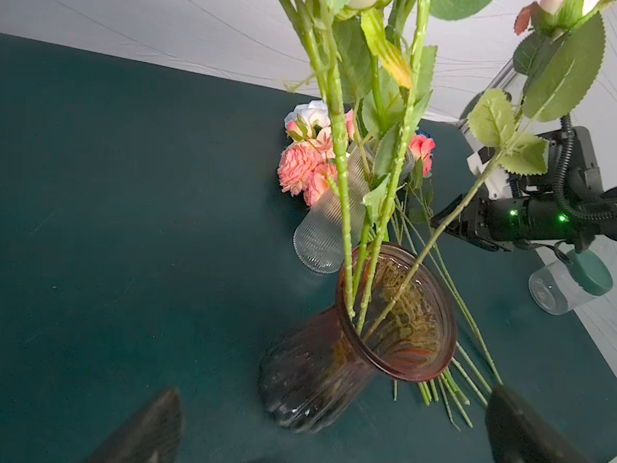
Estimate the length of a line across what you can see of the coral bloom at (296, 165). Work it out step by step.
Actual size ≈ 7.5 cm
Opposite edges: (282, 189), (310, 143)
Size in the image = √((310 − 282)² + (189 − 143)²) = 54 px
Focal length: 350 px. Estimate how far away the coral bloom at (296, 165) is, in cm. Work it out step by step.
Distance from the camera = focal length × actual size / size in the image = 350 × 7.5 / 54 = 48.6 cm
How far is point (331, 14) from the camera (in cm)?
12.1
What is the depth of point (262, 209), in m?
0.506
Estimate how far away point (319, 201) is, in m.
0.450
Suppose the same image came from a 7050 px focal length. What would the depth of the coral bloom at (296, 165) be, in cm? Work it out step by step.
Distance from the camera = focal length × actual size / size in the image = 7050 × 7.5 / 54 = 979.2 cm
